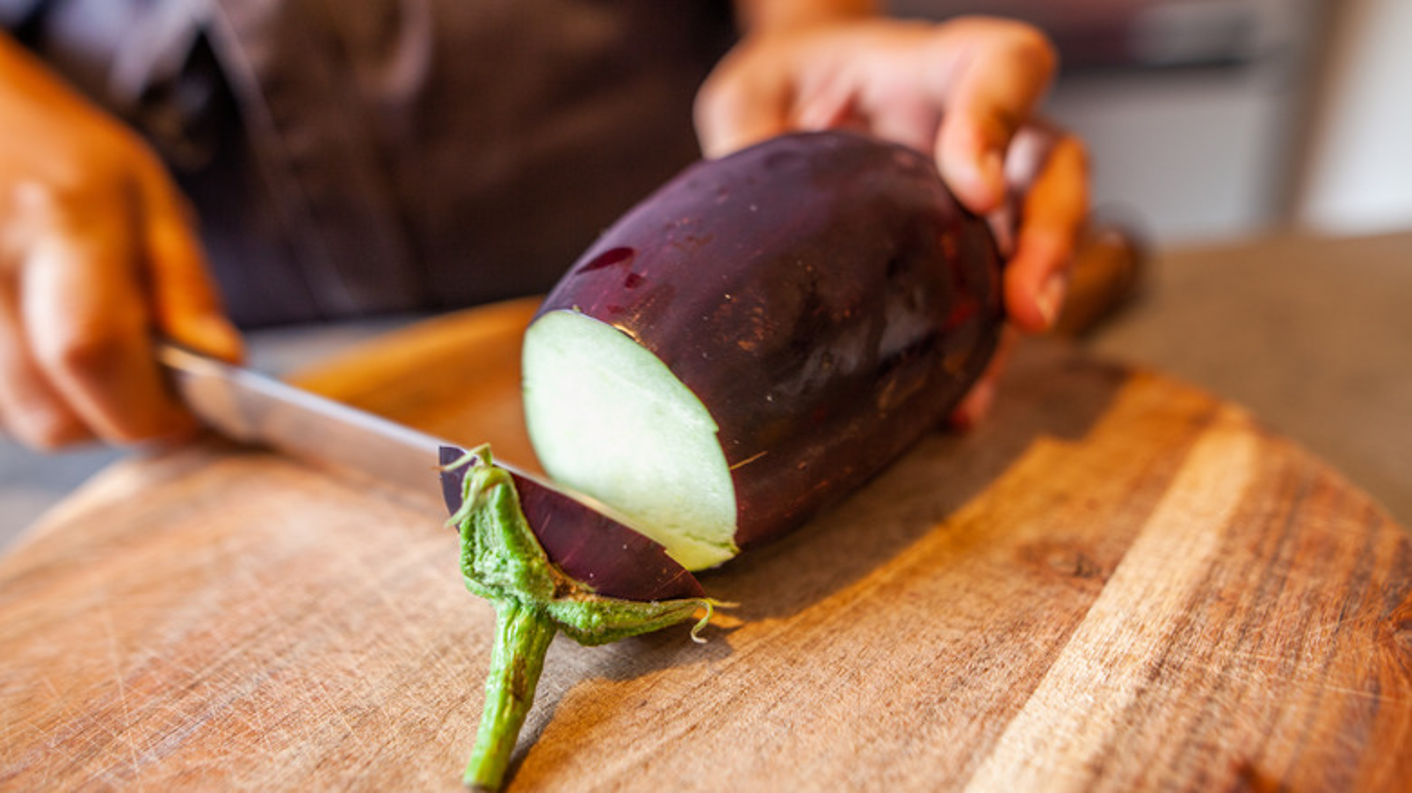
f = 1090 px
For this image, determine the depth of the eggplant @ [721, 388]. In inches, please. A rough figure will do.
10 inches
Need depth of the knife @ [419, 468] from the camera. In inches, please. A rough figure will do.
11 inches
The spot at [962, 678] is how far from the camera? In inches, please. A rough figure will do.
10 inches
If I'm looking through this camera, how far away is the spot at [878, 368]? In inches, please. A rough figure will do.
10 inches
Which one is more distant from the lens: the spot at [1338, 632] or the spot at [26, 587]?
The spot at [26, 587]
